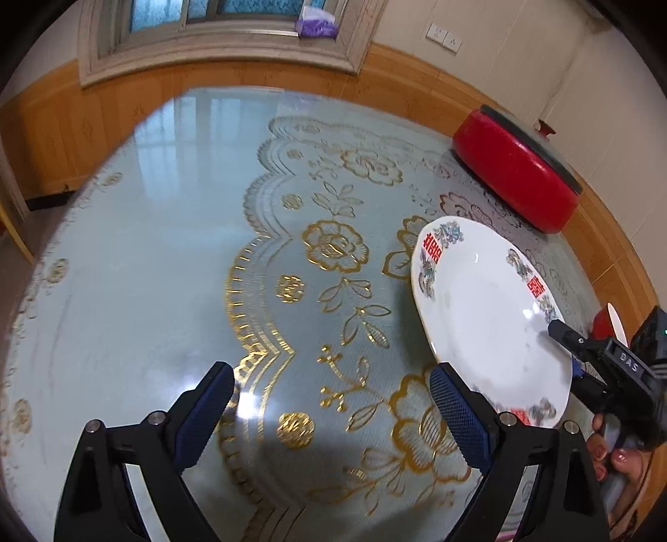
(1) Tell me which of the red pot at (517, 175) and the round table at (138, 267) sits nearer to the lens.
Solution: the round table
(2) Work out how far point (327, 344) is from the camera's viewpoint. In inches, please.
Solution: 6in
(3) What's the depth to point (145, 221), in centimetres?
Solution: 15cm
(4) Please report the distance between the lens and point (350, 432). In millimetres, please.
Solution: 120mm
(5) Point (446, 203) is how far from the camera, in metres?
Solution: 0.27m
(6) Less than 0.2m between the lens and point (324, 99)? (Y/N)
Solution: N
